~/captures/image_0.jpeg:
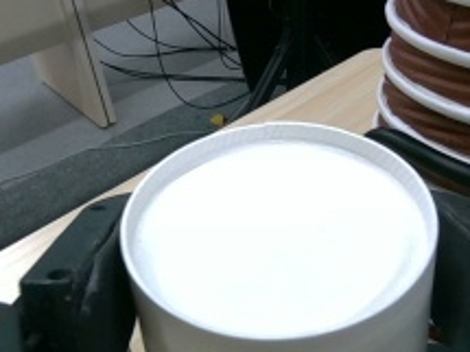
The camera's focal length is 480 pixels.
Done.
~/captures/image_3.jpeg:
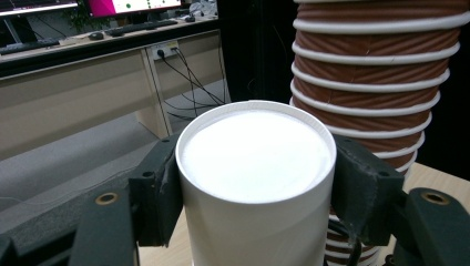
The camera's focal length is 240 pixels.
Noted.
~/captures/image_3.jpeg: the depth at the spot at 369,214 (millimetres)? 71
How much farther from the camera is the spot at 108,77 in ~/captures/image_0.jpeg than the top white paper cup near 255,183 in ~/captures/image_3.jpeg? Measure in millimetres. 1875
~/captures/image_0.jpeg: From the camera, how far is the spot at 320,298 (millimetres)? 75
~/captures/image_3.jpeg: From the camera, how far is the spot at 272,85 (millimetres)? 1251
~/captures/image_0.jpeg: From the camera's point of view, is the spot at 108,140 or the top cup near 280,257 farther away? spot at 108,140
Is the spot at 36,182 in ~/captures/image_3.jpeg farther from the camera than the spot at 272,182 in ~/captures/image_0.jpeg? yes
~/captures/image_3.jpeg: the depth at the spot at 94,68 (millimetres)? 1243
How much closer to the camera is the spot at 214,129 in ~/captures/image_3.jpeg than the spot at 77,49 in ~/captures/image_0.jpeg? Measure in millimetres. 1369
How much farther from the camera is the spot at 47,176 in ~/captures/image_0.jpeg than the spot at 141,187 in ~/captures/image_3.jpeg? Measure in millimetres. 1420
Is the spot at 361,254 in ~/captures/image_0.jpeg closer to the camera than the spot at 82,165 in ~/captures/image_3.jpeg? yes
